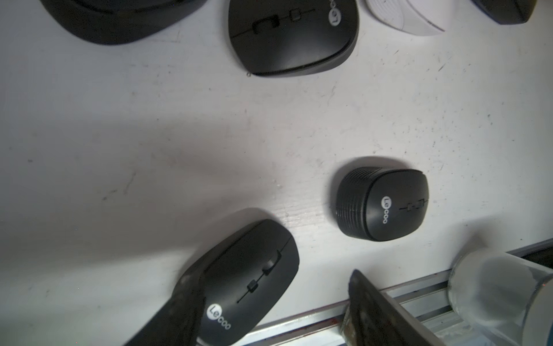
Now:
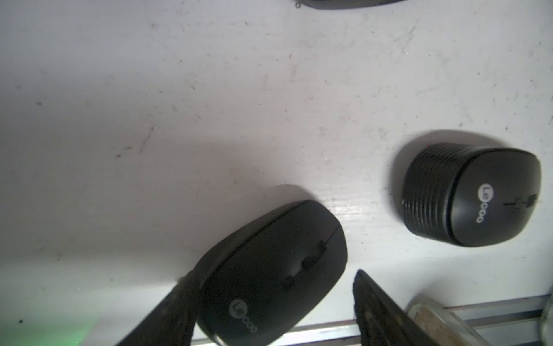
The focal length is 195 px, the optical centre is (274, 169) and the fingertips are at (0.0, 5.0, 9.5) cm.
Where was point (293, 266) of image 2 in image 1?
[256, 272]
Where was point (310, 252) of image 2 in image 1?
[269, 259]
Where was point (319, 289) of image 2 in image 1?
[277, 288]
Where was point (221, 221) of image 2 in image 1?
[196, 242]
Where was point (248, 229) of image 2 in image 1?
[220, 246]
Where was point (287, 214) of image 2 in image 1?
[250, 232]
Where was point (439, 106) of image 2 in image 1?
[358, 140]
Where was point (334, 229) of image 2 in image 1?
[287, 239]
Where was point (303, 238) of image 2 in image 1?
[262, 250]
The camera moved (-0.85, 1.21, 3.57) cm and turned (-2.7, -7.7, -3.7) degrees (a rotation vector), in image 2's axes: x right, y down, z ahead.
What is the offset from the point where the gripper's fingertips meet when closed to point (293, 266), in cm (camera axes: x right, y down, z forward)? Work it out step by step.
In image 1: (256, 272)
Lens distortion: small
Without the rotation = (256, 272) rotated by (2.7, 7.7, 3.7) degrees = (276, 260)
Disparity in x = 276 − 293 = -17 px
Pixels from centre = 276 − 274 = 2 px
Depth = (focal length × move right − pixels from centre × move ahead) / disparity = (195 × (-0.85) − 2 × 3.57) / (-17) = (-165.75 − 7.14) / (-17) = -172.89 / (-17) = 10.2 cm
Right of the camera ≈ 0.9 cm
Down from the camera ≈ 4.8 cm
From the fingertips = (right, down, depth) − fingertips = (0.9, 4.8, 10.2) − (0.0, 5.0, 9.5) = (0.9, -0.2, 0.7) cm
Would the fingertips close on that exact spot? maybe
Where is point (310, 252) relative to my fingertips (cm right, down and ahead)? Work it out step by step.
In image 1: (269, 259)
Lens distortion: small
Without the rotation = (269, 259) rotated by (2.7, 7.7, 3.7) degrees = (290, 249)
Disparity in x = 290 − 310 = -20 px
Pixels from centre = 290 − 274 = 16 px
Depth = (focal length × move right − pixels from centre × move ahead) / disparity = (195 × (-0.85) − 16 × 3.57) / (-20) = (-165.75 − 57.12) / (-20) = -222.87 / (-20) = 11.1 cm
Right of the camera ≈ 2.0 cm
Down from the camera ≈ 4.5 cm
From the fingertips = (right, down, depth) − fingertips = (2.0, 4.5, 11.1) − (0.0, 5.0, 9.5) = (2.0, -0.5, 1.6) cm
Would the fingertips close on that exact spot? no
